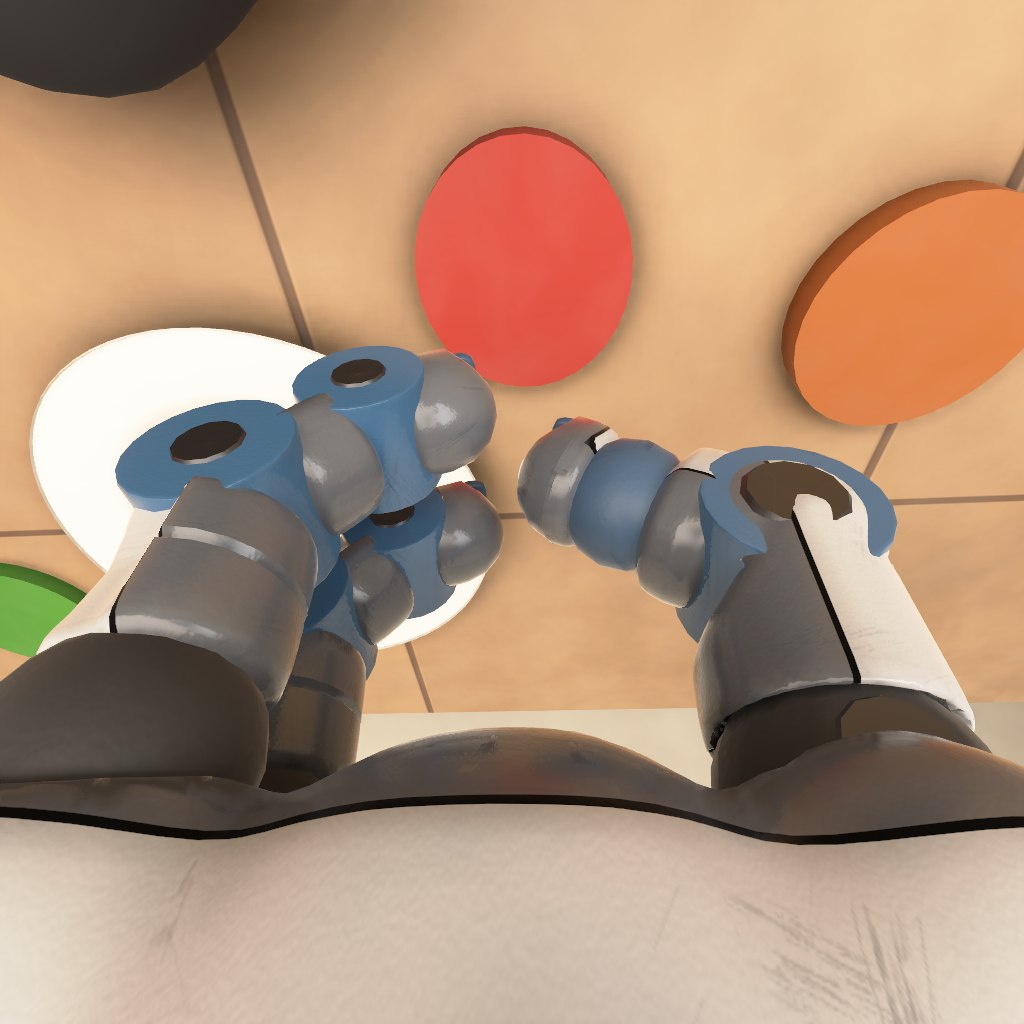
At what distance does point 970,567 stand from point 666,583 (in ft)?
1.106

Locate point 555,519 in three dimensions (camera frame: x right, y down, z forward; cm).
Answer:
(0.8, 0.1, 9.4)

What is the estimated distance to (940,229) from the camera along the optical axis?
0.179 metres

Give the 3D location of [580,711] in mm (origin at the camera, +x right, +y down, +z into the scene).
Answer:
(85, 249, 665)

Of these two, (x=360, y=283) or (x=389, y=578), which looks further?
(x=360, y=283)

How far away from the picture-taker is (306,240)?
19.7 centimetres

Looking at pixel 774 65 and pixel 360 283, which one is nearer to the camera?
pixel 774 65

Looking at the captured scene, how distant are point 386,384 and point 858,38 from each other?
18.6 centimetres

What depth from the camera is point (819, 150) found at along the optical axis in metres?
0.176

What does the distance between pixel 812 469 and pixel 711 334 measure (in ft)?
0.522

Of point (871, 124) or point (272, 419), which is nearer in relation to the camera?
point (272, 419)

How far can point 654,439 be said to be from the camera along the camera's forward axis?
0.255 metres

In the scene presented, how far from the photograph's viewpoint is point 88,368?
0.700 ft

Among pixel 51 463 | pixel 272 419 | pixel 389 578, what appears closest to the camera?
pixel 272 419

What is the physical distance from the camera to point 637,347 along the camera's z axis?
0.224m

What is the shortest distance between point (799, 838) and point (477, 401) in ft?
0.233

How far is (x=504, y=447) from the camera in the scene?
0.259 meters

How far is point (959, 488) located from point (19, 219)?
0.426m

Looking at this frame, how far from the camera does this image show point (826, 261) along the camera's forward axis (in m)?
0.194

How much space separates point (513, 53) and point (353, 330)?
0.357ft

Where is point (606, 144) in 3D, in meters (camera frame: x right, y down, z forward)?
(0.031, -0.121, 0.176)

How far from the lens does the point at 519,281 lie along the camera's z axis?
0.191m

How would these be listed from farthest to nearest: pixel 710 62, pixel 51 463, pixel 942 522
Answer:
pixel 942 522, pixel 51 463, pixel 710 62
